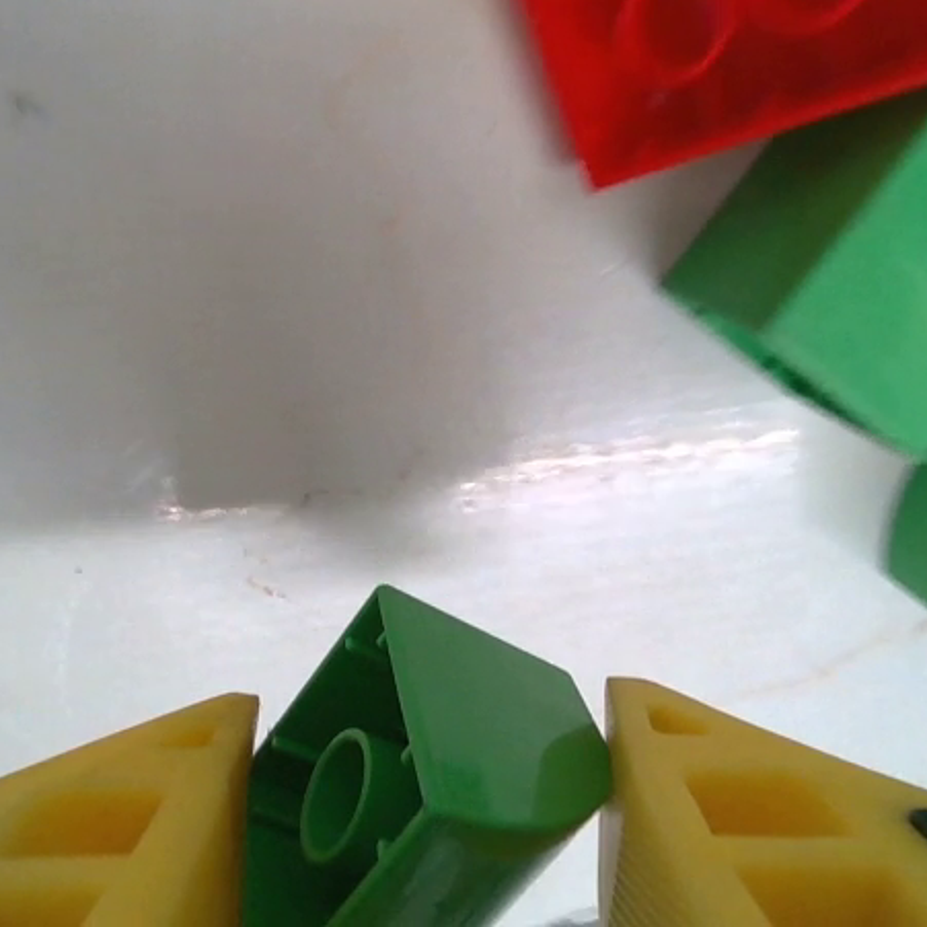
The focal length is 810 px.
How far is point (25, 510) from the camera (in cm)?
12.6
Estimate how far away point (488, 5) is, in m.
0.109
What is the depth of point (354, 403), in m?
0.126
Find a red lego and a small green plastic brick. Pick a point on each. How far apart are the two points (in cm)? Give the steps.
Red lego: at (683, 48), depth ≈ 10.0 cm
Small green plastic brick: at (432, 767), depth ≈ 6.8 cm
Offset in the image plane ≈ 8.3 cm
Depth offset = 10.0 − 6.8 = 3.2 cm
Straight-line distance = √(offset in the image plane² + depth offset²) = √(8.3² + 3.2²) = 8.9 cm
